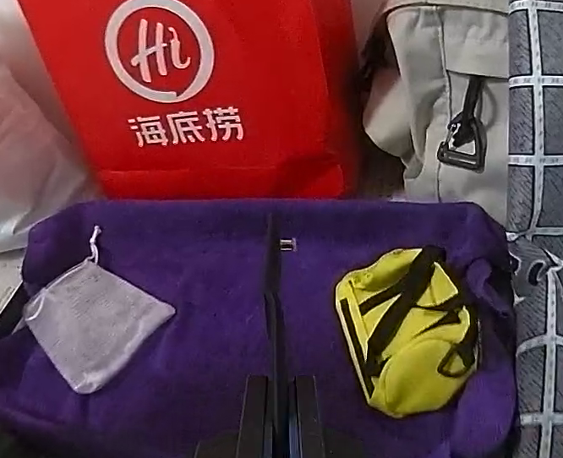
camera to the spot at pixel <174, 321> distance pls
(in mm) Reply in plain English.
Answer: The estimated depth of the spot at pixel <174, 321> from the camera is 352 mm.
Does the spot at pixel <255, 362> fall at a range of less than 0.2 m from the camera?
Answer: nope
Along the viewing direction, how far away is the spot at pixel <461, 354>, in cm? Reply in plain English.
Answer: From the lens, the spot at pixel <461, 354> is about 23.8 cm away.
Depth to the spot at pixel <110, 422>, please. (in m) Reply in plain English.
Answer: In camera coordinates, the spot at pixel <110, 422> has a depth of 0.293 m.
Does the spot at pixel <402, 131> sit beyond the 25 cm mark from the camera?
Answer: yep
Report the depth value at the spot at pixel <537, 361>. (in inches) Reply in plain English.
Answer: The distance from the camera to the spot at pixel <537, 361> is 9.2 in.
